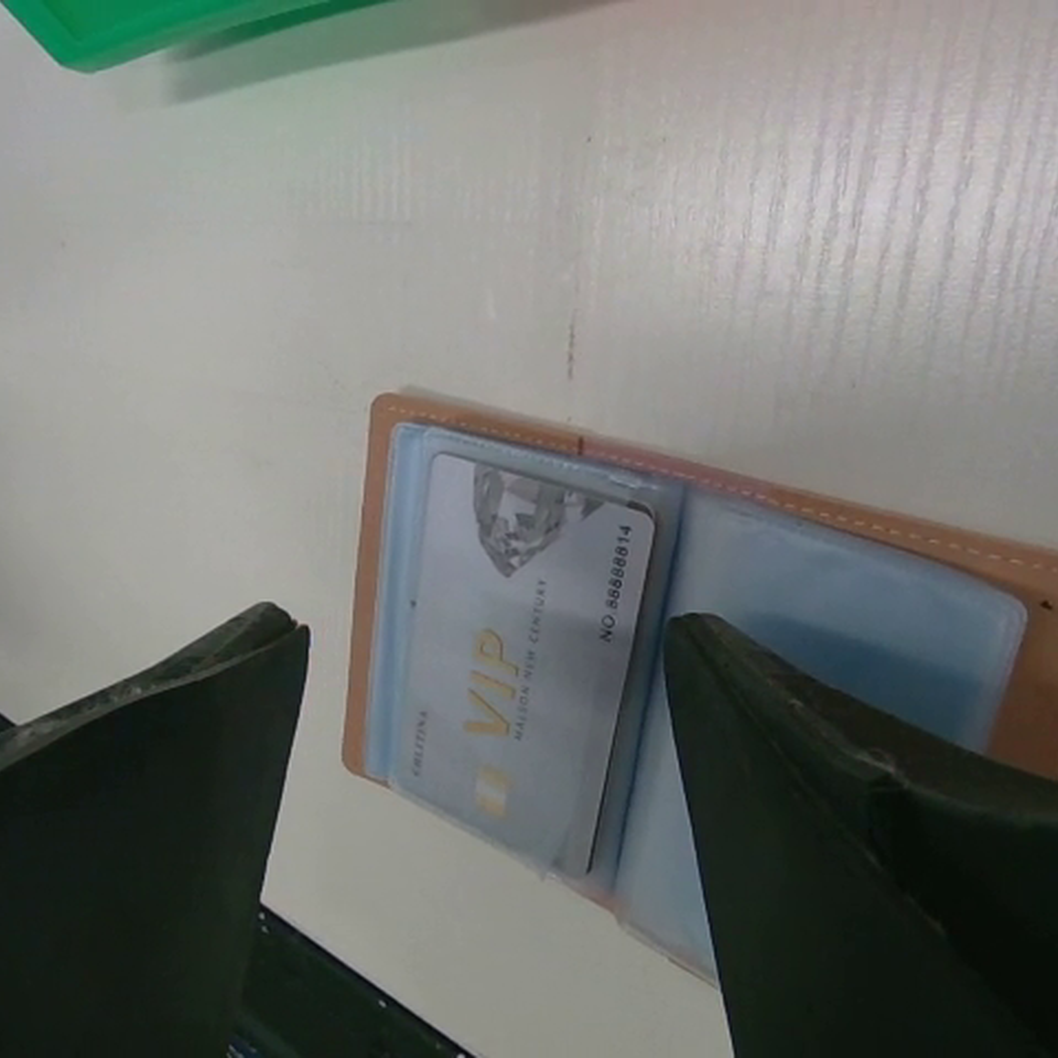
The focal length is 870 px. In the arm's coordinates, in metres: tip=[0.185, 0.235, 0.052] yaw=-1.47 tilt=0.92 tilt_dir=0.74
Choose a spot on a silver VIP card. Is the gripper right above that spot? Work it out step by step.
Silver VIP card: pixel (525, 607)
Going straight down, the gripper lands at: (599, 592)
Offset right in the image ≈ -0.018 m
Offset up in the image ≈ -0.005 m
Image right, in the arm's axes = (cos(yaw), sin(yaw)) = (cos(-1.47), sin(-1.47)) = (0.101, -0.995)
Image up, in the arm's axes = (-sin(yaw), cos(yaw)) = (0.995, 0.101)
Move = offset right * image right + offset up * image up = -0.018 * (0.101, -0.995) + (-0.005) * (0.995, 0.101) = (-0.007, 0.017) m
Goal = tip + move = (0.185, 0.235) + (-0.007, 0.017) = (0.178, 0.252) m
Distance to move = sqrt((-0.007)^2 + 0.017^2) = 0.018 m
Lined up (within 0.02 m)? 0.018 < 0.02, so yes
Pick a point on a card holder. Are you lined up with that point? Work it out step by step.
Card holder: pixel (984, 640)
Going straight down, the gripper lands at: (599, 592)
Offset right in the image ≈ 0.069 m
Offset up in the image ≈ 0.003 m
Image right, in the arm's axes = (cos(yaw), sin(yaw)) = (cos(-1.47), sin(-1.47)) = (0.101, -0.995)
Image up, in the arm's axes = (-sin(yaw), cos(yaw)) = (0.995, 0.101)
Move = offset right * image right + offset up * image up = 0.069 * (0.101, -0.995) + 0.003 * (0.995, 0.101) = (0.010, -0.068) m
Goal = tip + move = (0.185, 0.235) + (0.010, -0.068) = (0.195, 0.167) m
Distance to move = sqrt(0.010^2 + (-0.068)^2) = 0.069 m
Lined up (within 0.02 m)? 0.069 >= 0.02, so no
